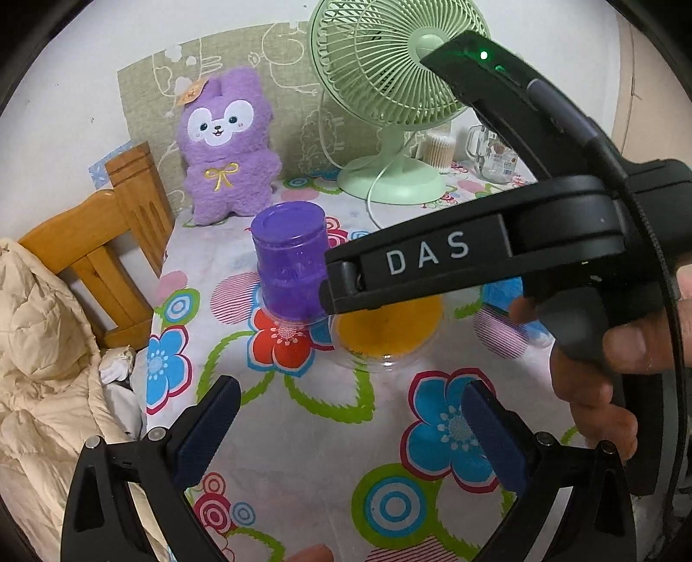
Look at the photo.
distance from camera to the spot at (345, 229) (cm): 30.5
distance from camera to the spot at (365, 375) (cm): 18.3
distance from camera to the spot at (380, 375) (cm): 18.2
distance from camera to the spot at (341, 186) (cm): 38.2
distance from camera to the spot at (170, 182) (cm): 33.1
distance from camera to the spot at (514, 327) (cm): 20.5
